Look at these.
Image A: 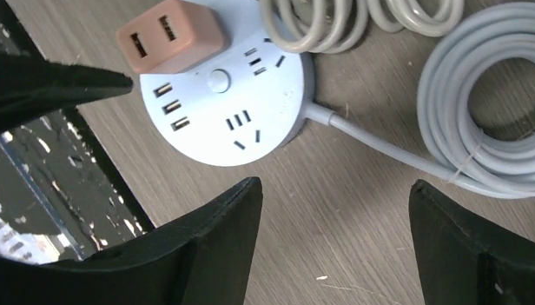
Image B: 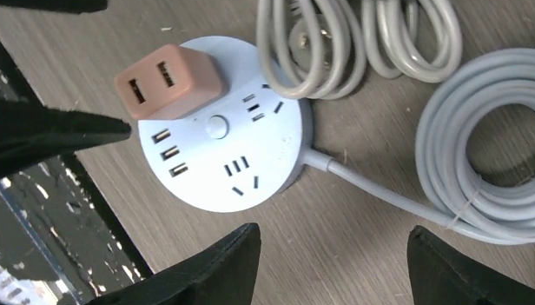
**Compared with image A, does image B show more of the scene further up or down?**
up

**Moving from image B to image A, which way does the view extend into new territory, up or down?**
down

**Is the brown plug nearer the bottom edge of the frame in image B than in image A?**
yes

